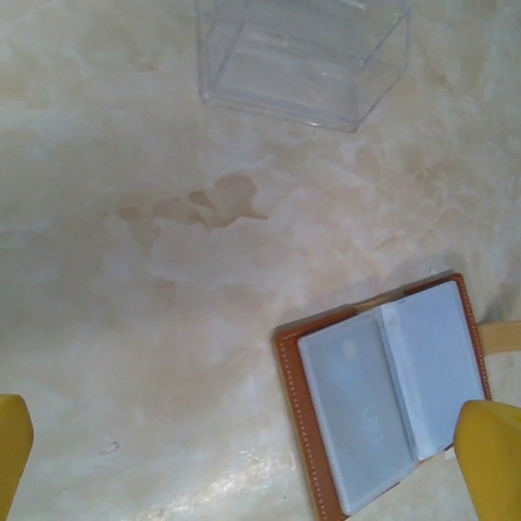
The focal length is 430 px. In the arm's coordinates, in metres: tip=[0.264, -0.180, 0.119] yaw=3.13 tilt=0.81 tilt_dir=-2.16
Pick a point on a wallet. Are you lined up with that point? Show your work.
Wallet: at (380, 371)
Where the gripper would land if lowered straight down: (119, 383)
Error right in the image ≈ 0.146 m
Error up in the image ≈ 0.003 m
Image right, in the arm's axes = (cos(yaw), sin(yaw)) = (cos(3.13), sin(3.13)) = (-1.000, 0.012)
Image up, in the arm's axes = (-sin(yaw), cos(yaw)) = (-0.012, -1.000)
Move = error right × image right + error up × image up = 0.146 × (-1.000, 0.012) + 0.003 × (-0.012, -1.000) = (-0.146, -0.001) m
Goal = tip + move = (0.264, -0.180) + (-0.146, -0.001) = (0.118, -0.181) m
Distance to move = √((-0.146)² + (-0.001)²) = 0.146 m
Lined up (within 0.02 m)? 0.146 ≥ 0.02, so no
